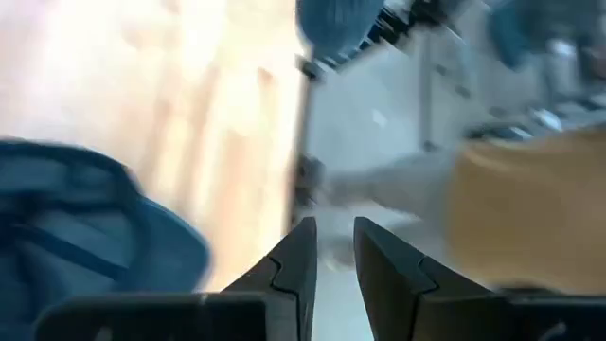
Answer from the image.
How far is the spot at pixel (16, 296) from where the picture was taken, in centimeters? 30.5
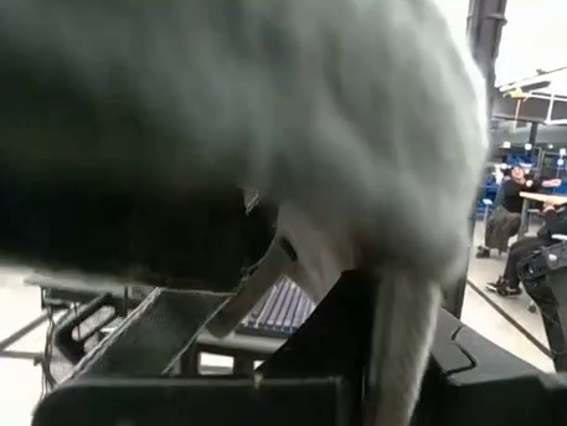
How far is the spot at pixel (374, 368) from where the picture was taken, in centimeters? 6.6
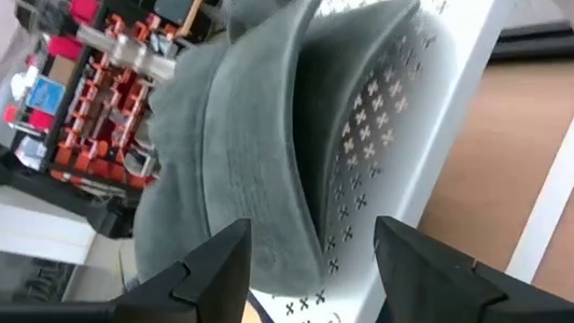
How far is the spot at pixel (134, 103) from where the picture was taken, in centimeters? 210.8
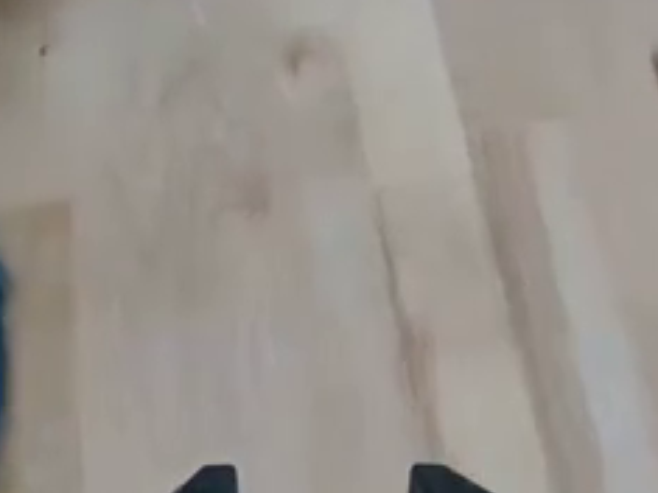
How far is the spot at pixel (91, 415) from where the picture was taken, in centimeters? 37.7
